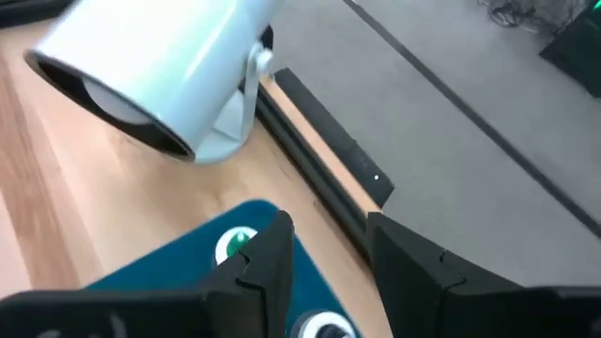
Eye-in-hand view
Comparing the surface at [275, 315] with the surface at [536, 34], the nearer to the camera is the surface at [275, 315].
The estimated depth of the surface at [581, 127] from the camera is 1.727 metres.
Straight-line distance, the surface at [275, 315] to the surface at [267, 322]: 0.009 metres.
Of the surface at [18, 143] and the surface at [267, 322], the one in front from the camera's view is the surface at [267, 322].
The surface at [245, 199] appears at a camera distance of 0.288 metres.
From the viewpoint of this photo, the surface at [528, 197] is 1.407 metres away.
